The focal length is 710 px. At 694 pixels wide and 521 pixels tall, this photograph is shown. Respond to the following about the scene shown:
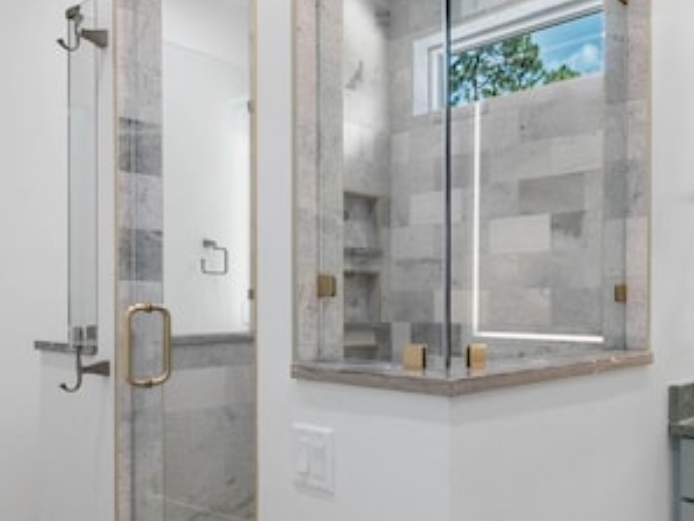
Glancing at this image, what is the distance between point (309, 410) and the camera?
57.3 inches

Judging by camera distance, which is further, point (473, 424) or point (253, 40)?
point (253, 40)

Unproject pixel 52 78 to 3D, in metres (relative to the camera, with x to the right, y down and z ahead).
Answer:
(-1.37, -0.86, 3.72)

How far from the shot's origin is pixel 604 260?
189 centimetres

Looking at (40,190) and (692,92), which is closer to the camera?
(692,92)

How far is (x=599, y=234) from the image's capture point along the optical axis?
1926mm

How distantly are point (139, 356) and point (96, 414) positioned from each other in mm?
234

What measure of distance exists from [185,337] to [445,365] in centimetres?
112

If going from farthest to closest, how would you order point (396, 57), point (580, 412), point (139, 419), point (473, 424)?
point (139, 419) > point (396, 57) > point (580, 412) > point (473, 424)

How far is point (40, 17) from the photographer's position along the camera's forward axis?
3707 mm

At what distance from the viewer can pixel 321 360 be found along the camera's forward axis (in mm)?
1507

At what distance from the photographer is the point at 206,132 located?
7.40ft

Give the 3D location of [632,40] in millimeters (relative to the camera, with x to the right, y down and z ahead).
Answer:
(759, -584, 1809)

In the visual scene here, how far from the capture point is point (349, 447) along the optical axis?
136cm

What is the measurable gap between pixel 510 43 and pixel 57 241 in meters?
2.47

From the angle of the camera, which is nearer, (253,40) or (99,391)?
(253,40)

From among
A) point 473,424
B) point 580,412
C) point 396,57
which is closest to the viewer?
point 473,424

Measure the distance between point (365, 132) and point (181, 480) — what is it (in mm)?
1198

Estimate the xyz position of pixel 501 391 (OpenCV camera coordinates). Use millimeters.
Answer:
(289, 244, 1276)

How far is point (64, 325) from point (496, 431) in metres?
2.92

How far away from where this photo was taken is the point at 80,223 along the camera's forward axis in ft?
7.63

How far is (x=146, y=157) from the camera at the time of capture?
2.15 metres

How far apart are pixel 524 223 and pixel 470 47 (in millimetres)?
570
